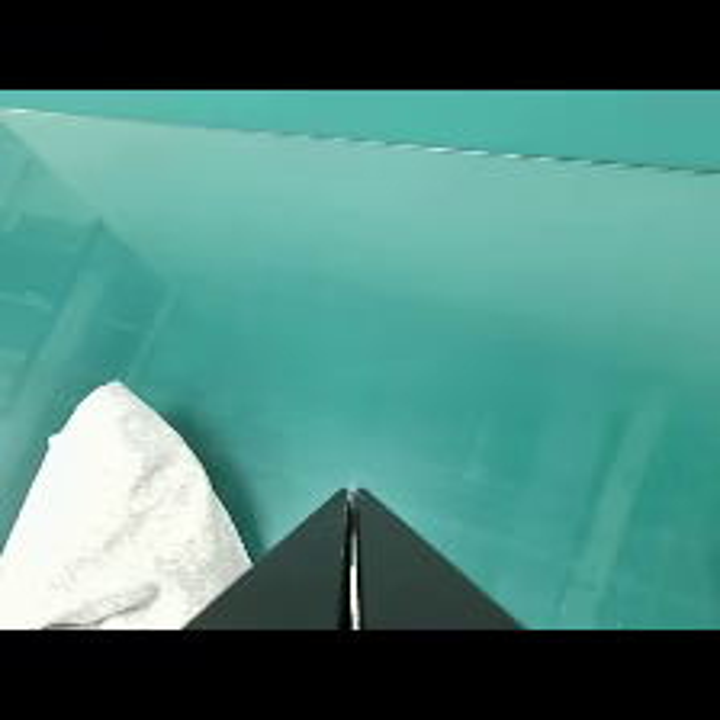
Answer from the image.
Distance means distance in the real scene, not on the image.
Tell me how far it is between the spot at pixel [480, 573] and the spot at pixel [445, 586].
About 36 cm.
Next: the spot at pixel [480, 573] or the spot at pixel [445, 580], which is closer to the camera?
The spot at pixel [445, 580].
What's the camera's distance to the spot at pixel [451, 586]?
About 12 cm.
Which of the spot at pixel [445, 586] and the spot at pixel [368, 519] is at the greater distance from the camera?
The spot at pixel [368, 519].
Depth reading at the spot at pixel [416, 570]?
About 12 cm.
